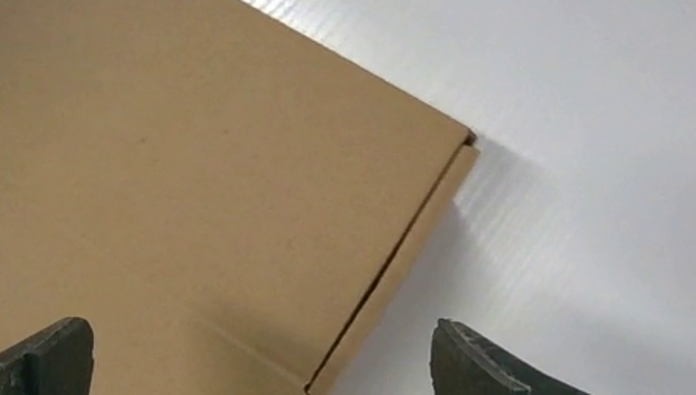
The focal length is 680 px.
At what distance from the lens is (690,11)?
0.910 ft

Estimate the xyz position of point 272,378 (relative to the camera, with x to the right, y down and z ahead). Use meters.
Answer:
(-0.022, 0.051, 0.187)

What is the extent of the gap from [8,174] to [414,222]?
0.409 ft

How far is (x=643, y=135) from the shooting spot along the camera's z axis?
0.869ft

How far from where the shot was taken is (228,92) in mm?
212

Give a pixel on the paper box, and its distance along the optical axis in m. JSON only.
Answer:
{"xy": [127, 161], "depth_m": 0.203}

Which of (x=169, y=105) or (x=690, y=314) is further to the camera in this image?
(x=690, y=314)

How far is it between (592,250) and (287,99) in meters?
0.12

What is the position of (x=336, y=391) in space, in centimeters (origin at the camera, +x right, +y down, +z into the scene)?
(-0.5, 7.0, 24.0)

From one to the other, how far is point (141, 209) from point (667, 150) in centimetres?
19.2

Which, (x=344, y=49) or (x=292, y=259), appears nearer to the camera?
(x=292, y=259)

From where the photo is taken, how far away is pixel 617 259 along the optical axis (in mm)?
253

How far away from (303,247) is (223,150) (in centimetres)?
3.9

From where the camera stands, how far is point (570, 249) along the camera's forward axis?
0.25 m

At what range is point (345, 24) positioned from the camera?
0.28 metres

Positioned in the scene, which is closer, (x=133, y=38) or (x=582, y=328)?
(x=133, y=38)

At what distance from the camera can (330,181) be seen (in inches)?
8.06

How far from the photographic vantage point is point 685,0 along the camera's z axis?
279 mm
